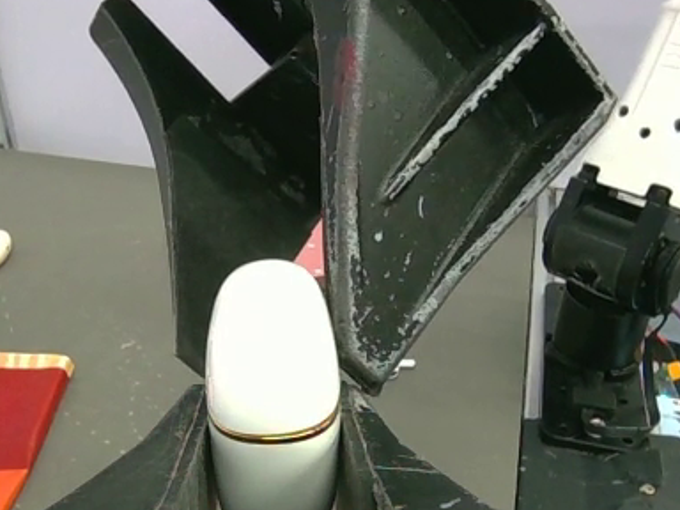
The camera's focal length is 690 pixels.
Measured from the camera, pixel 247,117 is 0.232 m away.
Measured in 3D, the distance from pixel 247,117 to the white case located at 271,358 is 0.135 m.
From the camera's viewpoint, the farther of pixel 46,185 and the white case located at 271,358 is pixel 46,185.
